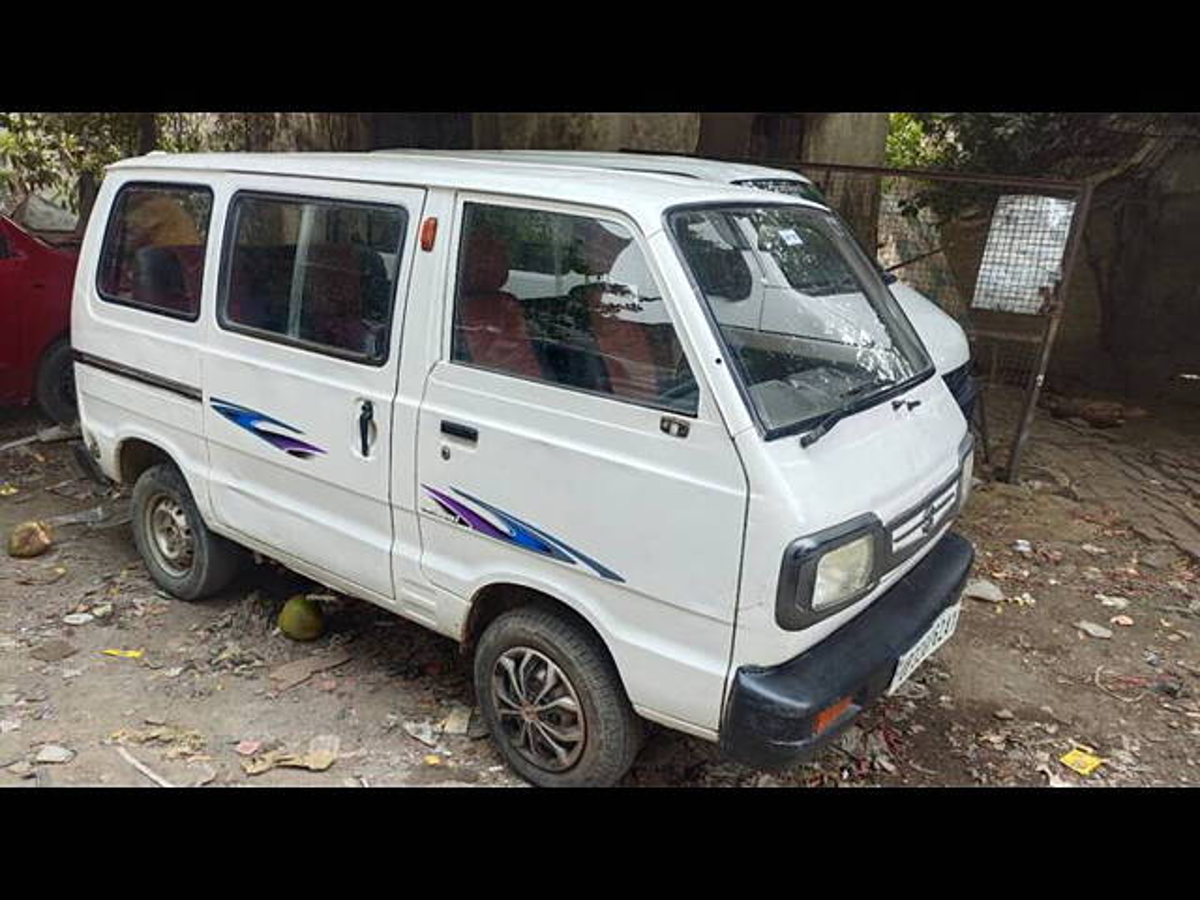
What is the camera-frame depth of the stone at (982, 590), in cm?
452.0
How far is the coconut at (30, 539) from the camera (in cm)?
466.0
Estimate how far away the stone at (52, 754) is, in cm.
311.7
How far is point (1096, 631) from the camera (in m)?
4.230
